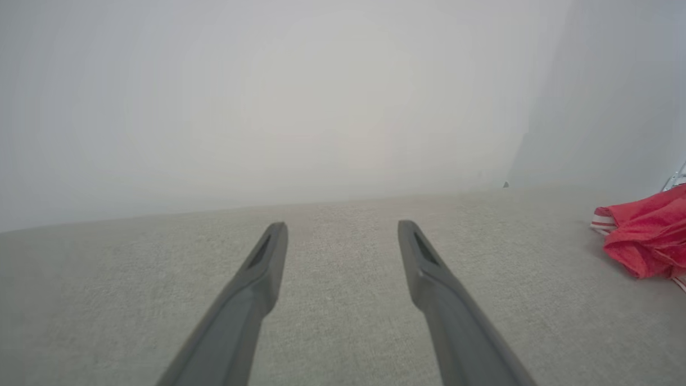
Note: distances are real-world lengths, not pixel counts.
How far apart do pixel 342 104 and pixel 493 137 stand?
38.1 centimetres

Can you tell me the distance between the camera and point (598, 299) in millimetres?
239

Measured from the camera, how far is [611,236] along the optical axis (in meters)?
0.27

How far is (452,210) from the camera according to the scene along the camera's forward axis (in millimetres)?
372

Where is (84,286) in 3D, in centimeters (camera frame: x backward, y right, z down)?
(-23.0, -21.7, 7.8)

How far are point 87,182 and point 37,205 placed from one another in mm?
90

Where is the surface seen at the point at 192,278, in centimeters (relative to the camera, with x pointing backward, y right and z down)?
(-24.1, -13.0, 7.3)

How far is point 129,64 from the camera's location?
374 millimetres

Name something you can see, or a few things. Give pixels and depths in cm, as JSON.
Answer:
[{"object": "pale wall", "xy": [270, 101], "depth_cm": 45.2}]

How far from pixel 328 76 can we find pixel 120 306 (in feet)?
1.33

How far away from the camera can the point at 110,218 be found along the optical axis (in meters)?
0.46

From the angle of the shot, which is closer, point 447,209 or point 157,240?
point 157,240

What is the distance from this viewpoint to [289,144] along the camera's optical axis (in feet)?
1.62

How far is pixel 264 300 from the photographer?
80mm

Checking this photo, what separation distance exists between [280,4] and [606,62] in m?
0.79

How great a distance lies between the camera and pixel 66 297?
0.714 ft

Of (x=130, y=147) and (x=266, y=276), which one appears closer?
(x=266, y=276)

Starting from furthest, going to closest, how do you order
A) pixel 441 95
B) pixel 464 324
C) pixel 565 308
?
pixel 441 95 > pixel 565 308 > pixel 464 324
